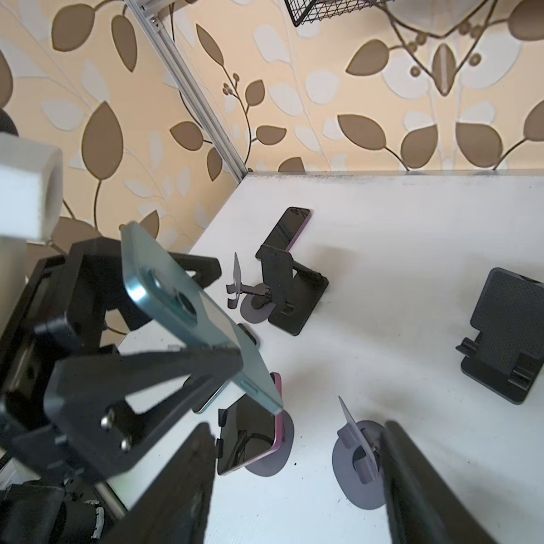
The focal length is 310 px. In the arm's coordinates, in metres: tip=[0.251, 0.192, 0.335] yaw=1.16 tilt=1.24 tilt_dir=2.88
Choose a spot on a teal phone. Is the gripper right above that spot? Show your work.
Teal phone: pixel (191, 319)
Going straight down, the gripper lands at: (421, 529)
Offset right in the image ≈ -0.055 m
Offset up in the image ≈ 0.054 m
Image right, in the arm's axes = (cos(yaw), sin(yaw)) = (cos(1.16), sin(1.16)) = (0.399, 0.917)
Image up, in the arm's axes = (-sin(yaw), cos(yaw)) = (-0.917, 0.399)
Move = offset right × image right + offset up × image up = -0.055 × (0.399, 0.917) + 0.054 × (-0.917, 0.399) = (-0.071, -0.029) m
Target = tip + move = (0.251, 0.192) + (-0.071, -0.029) = (0.180, 0.163) m
Length of the move = √((-0.071)² + (-0.029)²) = 0.077 m
Lined up (within 0.02 m)? 0.077 ≥ 0.02, so no
